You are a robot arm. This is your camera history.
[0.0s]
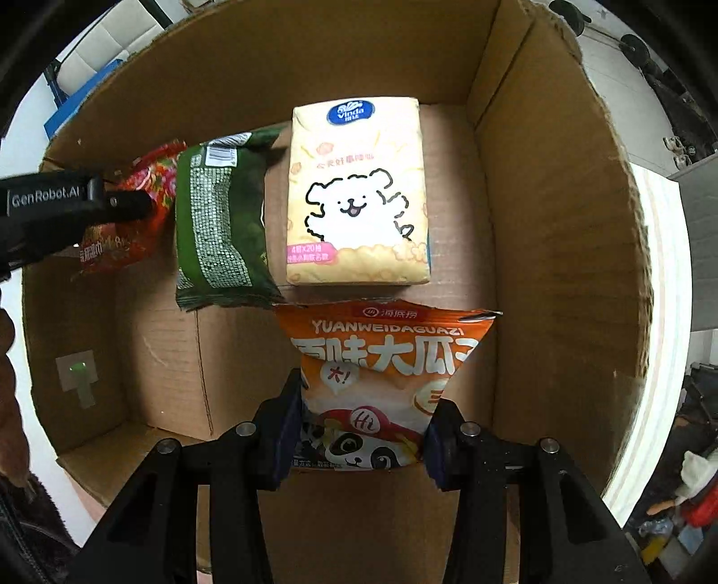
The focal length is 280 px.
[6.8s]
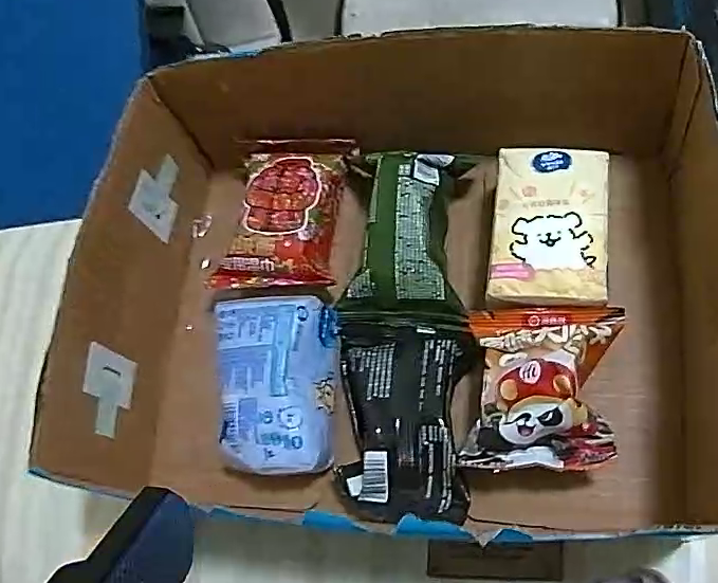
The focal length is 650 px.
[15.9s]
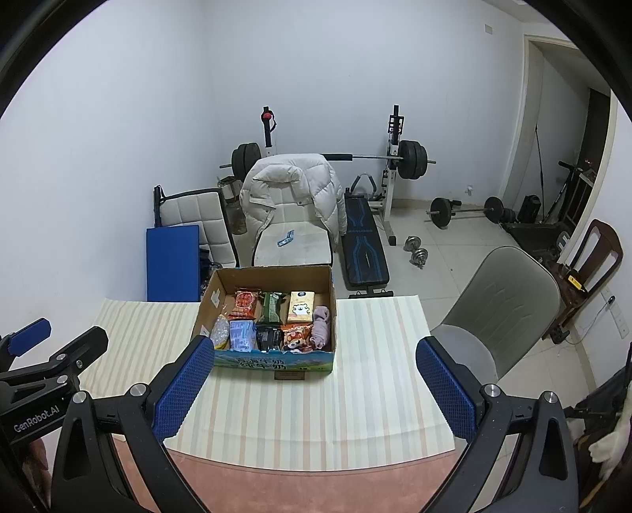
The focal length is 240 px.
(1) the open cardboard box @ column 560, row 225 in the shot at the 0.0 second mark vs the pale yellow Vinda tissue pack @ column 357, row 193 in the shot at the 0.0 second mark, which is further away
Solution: The pale yellow Vinda tissue pack.
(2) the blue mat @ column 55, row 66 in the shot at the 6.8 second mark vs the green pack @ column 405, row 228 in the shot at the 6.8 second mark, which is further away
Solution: The blue mat.
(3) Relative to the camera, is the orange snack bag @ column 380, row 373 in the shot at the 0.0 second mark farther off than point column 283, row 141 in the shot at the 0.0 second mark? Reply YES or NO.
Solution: NO.
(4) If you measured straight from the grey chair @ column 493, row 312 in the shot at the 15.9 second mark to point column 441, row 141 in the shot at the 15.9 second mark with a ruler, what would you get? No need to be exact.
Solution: 169 cm.
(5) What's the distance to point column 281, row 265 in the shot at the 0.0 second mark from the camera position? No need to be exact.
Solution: 15 cm.
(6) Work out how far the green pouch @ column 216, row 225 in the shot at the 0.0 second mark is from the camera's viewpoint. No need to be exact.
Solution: 12 cm.
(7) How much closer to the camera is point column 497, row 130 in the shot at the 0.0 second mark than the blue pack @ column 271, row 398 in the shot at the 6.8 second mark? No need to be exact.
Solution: 22 cm.
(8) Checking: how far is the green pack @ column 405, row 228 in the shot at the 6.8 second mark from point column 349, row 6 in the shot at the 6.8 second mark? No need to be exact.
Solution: 69 cm.
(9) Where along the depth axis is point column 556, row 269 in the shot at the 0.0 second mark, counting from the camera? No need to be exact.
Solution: 8 cm.
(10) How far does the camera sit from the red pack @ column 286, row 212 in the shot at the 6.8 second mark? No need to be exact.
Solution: 38 cm.
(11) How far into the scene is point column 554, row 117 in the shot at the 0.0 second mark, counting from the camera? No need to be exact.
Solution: 6 cm.
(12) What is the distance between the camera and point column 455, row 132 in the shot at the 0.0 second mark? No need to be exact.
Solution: 14 cm.
